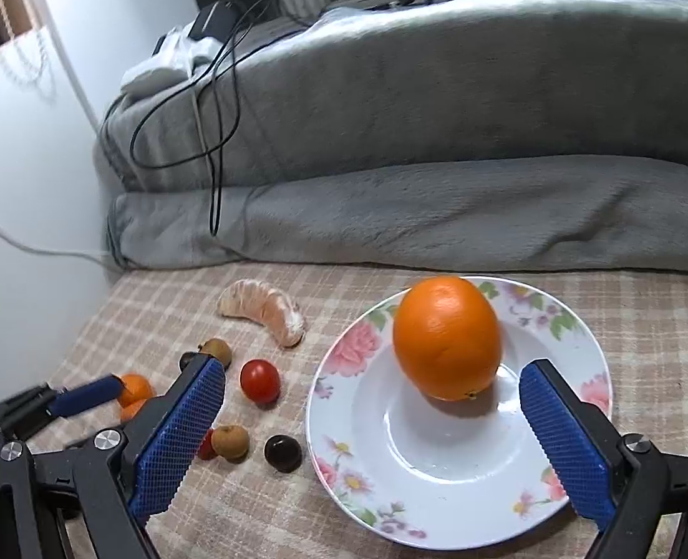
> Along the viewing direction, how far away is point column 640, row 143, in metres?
Maybe 0.223 m.
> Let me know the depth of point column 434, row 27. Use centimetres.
Somewhere near 23.4 cm.
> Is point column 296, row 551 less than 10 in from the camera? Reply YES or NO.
YES
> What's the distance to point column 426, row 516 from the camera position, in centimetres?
Estimated at 16.7 cm.
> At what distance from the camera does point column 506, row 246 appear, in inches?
The camera is 11.2 in from point column 506, row 246.
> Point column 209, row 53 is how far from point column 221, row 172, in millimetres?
About 158 mm apart.
